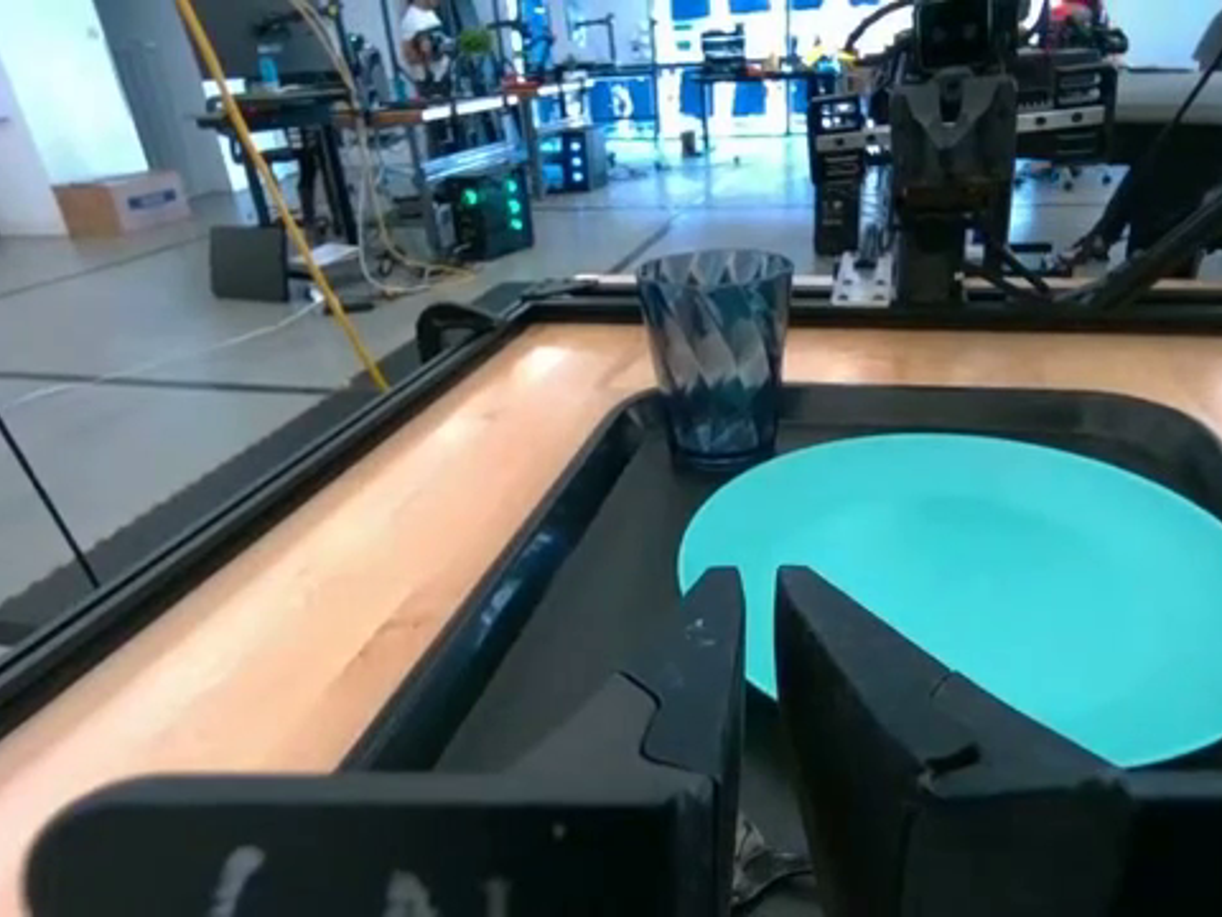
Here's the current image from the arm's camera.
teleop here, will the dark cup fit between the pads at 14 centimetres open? yes
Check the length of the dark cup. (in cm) 13.7
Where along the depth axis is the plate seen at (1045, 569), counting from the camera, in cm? 38.6
